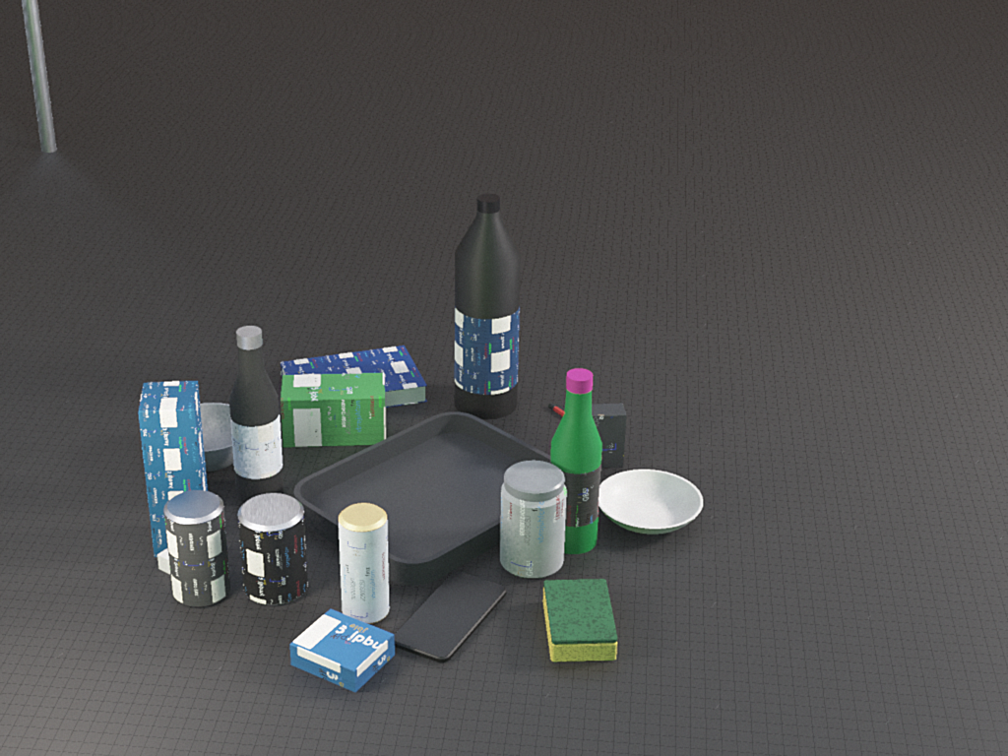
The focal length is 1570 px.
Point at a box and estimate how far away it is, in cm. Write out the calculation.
Pixel: (333, 409)
Endpoints: (332, 374), (334, 445)
Size in pixels = √((334 − 332)² + (445 − 374)²) = 71 px
Actual size ≈ 9.5 cm
Depth = focal length × actual size ÷ size in pixels = 1570 × 9.5 ÷ 71 = 210.1 cm
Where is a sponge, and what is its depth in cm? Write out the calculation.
Pixel: (579, 620)
Endpoints: (546, 621), (614, 619)
Size in pixels = √((614 − 546)² + (621 − 619)²) = 68 px
Actual size ≈ 7.5 cm
Depth = focal length × actual size ÷ size in pixels = 1570 × 7.5 ÷ 68 = 173.2 cm
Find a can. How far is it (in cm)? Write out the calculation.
Pixel: (273, 548)
Endpoints: (270, 493), (275, 604)
Size in pixels = √((275 − 270)² + (604 − 493)²) = 111 px
Actual size ≈ 12.6 cm
Depth = focal length × actual size ÷ size in pixels = 1570 × 12.6 ÷ 111 = 178.2 cm
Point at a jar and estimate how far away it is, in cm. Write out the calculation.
Pixel: (533, 519)
Endpoints: (531, 578), (534, 461)
Size in pixels = √((534 − 531)² + (578 − 461)²) = 117 px
Actual size ≈ 13.8 cm
Depth = focal length × actual size ÷ size in pixels = 1570 × 13.8 ÷ 117 = 185.2 cm
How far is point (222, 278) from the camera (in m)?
2.551
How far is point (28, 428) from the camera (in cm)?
213.0
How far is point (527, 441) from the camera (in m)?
2.124
